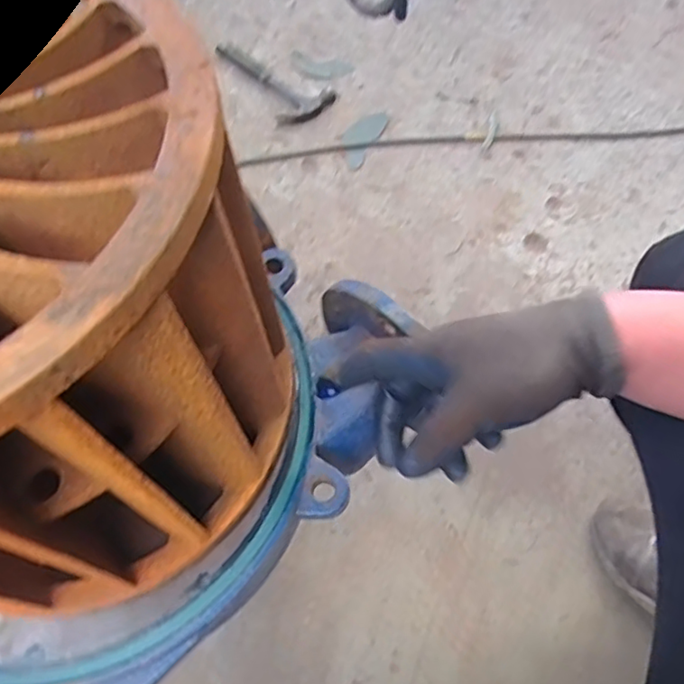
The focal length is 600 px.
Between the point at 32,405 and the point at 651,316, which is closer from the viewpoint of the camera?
the point at 32,405

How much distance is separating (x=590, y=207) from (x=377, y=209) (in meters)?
0.382

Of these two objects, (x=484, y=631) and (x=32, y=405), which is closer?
(x=32, y=405)

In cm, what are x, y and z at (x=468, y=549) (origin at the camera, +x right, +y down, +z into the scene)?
(17.2, 28.3, 81.4)

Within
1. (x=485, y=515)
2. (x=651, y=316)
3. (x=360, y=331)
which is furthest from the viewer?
(x=485, y=515)

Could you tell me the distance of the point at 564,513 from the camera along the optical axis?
2.687ft

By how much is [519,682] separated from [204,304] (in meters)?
0.652

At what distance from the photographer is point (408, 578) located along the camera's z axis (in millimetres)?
804

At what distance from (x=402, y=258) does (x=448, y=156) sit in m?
0.253

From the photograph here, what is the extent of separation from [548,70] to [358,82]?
1.300ft

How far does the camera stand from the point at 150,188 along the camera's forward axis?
257 mm

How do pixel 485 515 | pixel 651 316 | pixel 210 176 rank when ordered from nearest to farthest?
pixel 210 176
pixel 651 316
pixel 485 515

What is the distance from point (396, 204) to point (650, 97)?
55.0 centimetres

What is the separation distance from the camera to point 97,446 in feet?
0.883

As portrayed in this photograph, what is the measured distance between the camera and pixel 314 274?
1051 millimetres

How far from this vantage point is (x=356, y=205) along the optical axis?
1.113 meters

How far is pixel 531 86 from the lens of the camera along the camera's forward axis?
1.234m

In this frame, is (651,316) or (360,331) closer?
(651,316)

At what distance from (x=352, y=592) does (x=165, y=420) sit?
549 mm

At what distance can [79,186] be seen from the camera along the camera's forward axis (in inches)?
10.18

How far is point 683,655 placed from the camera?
39.1 cm

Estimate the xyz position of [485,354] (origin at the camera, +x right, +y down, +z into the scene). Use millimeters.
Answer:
(82, 7, 341)

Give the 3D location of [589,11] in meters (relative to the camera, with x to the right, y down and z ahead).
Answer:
(0.540, -0.721, 1.305)
